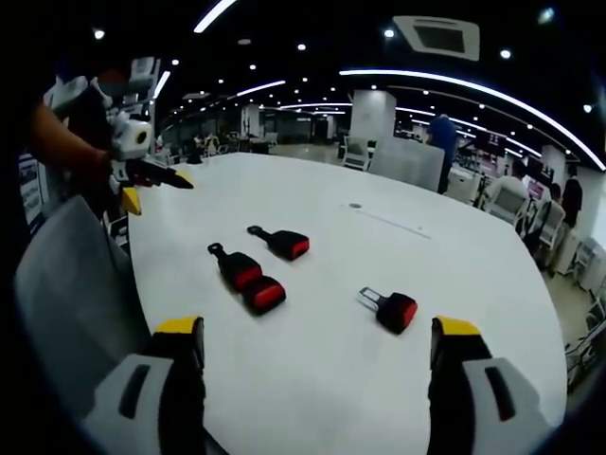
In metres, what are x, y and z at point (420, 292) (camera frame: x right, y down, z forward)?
(0.184, 0.101, 0.285)

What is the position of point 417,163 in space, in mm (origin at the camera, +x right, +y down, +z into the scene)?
(627, -400, 1001)

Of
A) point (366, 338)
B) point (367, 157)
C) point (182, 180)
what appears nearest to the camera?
point (366, 338)

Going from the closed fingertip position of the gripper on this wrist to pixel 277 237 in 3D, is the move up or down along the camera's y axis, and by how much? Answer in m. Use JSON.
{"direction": "up", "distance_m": 0.051}

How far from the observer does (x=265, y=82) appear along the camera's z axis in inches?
184.13

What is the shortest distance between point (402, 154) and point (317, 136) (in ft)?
18.867

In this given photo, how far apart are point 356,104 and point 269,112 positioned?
296.5 cm

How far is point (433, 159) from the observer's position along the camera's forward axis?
936mm

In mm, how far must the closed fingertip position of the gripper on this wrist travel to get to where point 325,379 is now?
103

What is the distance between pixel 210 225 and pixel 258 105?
7.070 metres

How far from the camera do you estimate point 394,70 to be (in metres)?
3.058

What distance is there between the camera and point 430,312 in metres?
0.247

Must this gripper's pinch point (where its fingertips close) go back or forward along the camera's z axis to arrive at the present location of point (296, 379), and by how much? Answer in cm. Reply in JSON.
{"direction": "forward", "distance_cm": 4.1}

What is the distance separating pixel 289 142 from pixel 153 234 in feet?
21.144

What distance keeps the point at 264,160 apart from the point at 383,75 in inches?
181.78

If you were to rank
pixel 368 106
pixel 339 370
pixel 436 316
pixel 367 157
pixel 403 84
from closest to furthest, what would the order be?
1. pixel 339 370
2. pixel 436 316
3. pixel 367 157
4. pixel 403 84
5. pixel 368 106

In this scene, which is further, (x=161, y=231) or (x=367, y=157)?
(x=367, y=157)

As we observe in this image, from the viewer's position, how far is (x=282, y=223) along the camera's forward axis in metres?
0.479

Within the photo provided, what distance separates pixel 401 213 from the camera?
1.917 ft

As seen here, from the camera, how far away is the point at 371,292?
0.274 m

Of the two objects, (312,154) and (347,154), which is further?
(312,154)

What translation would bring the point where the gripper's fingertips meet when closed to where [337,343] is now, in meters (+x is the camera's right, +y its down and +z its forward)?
(0.029, 0.071, 0.084)

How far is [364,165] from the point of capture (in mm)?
2795

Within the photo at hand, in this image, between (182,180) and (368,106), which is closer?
(182,180)

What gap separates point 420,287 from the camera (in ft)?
0.968

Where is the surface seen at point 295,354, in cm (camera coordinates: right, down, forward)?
(-1.6, 13.8, 19.4)

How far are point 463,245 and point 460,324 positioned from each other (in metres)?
0.487
